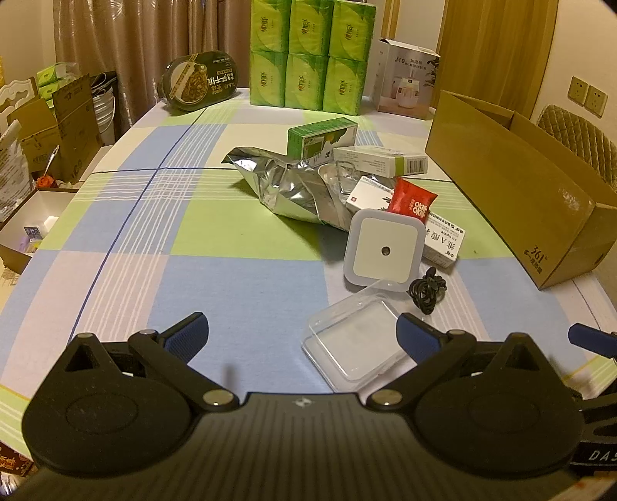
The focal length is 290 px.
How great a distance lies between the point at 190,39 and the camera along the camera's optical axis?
43.51 inches

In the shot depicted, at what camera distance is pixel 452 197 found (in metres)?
0.38

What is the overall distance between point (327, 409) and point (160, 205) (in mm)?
320

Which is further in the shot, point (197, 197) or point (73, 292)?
point (197, 197)

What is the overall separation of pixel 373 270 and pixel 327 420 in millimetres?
186

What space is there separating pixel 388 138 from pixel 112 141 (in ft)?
4.78

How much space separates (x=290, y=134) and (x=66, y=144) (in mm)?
984

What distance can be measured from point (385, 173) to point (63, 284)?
369 millimetres

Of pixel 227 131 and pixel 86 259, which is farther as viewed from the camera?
pixel 227 131

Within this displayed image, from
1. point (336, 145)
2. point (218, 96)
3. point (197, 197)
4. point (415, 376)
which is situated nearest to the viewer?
point (415, 376)

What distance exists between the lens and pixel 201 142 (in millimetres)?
434

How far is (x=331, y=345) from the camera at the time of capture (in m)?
0.21

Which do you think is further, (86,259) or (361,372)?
(86,259)

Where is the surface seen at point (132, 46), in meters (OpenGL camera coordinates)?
(-0.922, 1.075, -1.066)

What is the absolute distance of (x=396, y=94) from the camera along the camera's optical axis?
59.6 cm

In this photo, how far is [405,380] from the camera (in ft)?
0.21

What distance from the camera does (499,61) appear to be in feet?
2.05

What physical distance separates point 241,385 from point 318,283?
0.11 metres

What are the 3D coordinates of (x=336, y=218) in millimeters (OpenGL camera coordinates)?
(29, 24, -248)

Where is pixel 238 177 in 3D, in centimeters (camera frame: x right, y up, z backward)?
(-8.4, 8.9, -36.3)

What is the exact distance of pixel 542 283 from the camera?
0.820 ft

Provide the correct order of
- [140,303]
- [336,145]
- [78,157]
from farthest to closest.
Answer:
[78,157] → [336,145] → [140,303]

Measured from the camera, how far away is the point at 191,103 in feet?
1.72
